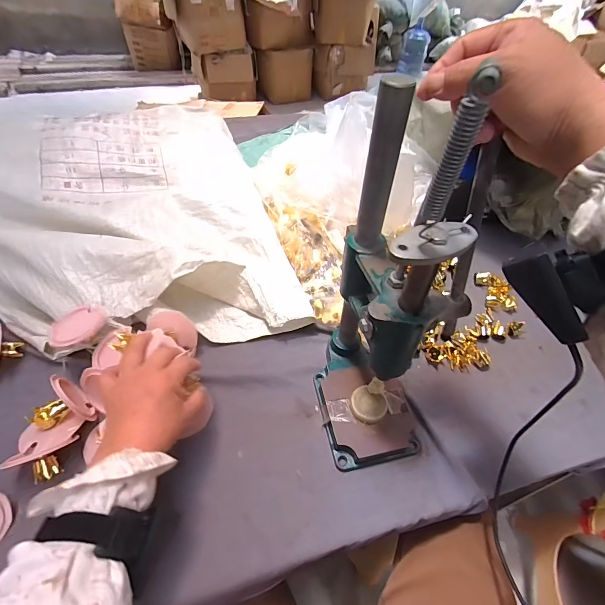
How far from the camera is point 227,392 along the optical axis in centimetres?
49.0

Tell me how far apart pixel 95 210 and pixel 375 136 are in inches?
21.18

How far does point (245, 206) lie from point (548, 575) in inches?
41.95

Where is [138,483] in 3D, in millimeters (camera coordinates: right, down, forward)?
(-142, 158, 293)

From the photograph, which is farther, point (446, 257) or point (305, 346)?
point (305, 346)

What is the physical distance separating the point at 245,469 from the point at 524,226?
0.696 meters

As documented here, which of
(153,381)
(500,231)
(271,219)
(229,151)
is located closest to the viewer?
(153,381)

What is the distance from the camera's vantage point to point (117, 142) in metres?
0.759

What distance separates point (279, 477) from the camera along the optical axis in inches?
16.53

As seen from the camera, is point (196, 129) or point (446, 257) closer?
point (446, 257)

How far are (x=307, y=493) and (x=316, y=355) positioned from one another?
206 mm

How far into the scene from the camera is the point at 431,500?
1.344 ft

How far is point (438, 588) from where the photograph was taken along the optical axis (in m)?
0.412

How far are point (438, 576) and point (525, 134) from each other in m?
0.507

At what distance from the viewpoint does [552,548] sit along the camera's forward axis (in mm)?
787

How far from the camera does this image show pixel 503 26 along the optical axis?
24.7 centimetres

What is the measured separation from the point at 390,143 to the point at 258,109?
6.886ft

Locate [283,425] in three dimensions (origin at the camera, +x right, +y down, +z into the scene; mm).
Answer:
(-26, 171, 466)

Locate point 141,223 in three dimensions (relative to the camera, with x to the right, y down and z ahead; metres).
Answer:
(-0.291, -0.142, 0.633)

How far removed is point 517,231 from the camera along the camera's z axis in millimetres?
715

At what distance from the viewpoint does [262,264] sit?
0.621 metres

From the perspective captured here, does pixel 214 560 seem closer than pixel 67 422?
Yes

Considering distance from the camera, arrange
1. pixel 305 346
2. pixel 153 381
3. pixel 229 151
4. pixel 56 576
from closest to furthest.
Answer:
pixel 56 576, pixel 153 381, pixel 305 346, pixel 229 151
